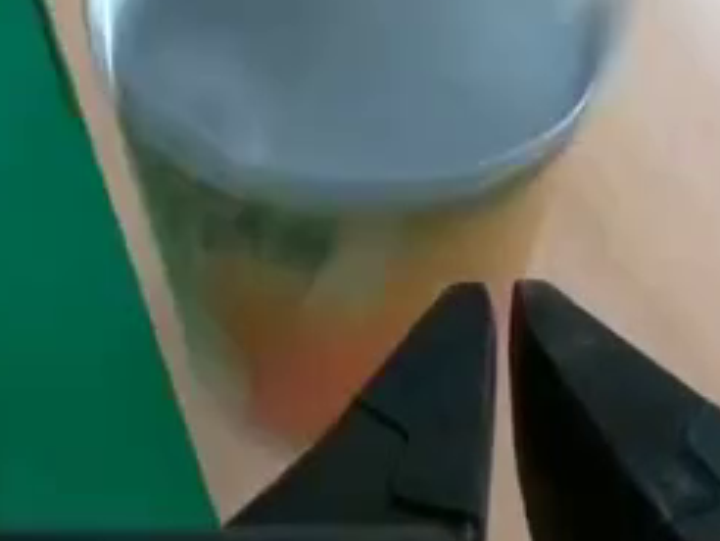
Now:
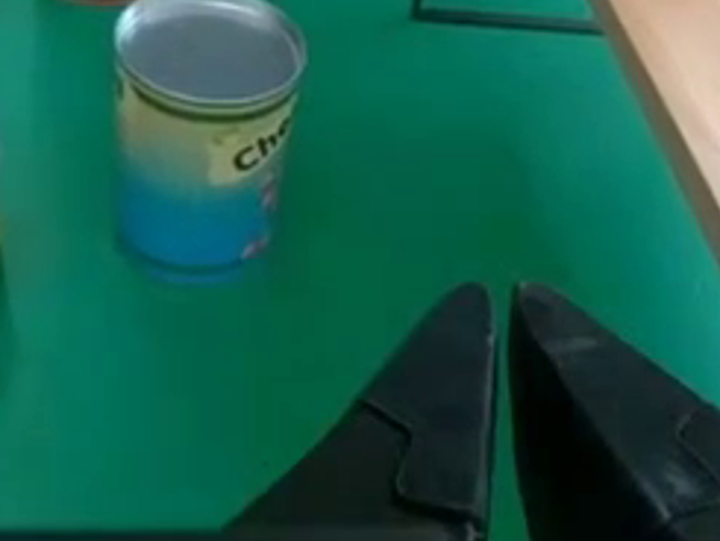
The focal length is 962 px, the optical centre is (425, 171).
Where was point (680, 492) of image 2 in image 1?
on the gripper
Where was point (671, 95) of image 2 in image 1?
out of view
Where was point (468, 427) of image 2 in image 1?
on the gripper
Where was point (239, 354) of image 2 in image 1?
out of view
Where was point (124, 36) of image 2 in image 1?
out of view
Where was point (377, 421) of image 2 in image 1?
on the gripper
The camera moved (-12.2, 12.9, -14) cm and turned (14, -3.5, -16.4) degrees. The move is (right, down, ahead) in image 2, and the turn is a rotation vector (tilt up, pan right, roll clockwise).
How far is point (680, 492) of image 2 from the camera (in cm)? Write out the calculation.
Match in image 1: it moves with the camera, so can't triangulate
Depth by eye ≈ 6.2 cm
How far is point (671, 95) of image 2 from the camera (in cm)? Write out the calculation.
Match in image 1: out of view, so can't triangulate
Depth by eye ≈ 29.9 cm
